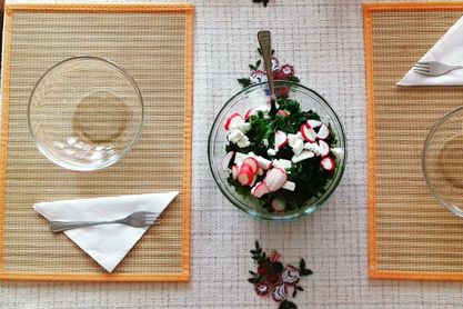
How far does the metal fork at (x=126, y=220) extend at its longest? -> Around 0.17 m.
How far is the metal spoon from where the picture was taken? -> Around 1.34 m.
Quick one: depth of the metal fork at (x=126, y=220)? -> Around 1.39 m.
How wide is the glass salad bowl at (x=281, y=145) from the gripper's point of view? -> Around 0.21 m.
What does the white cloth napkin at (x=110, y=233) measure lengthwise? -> Around 0.23 m.
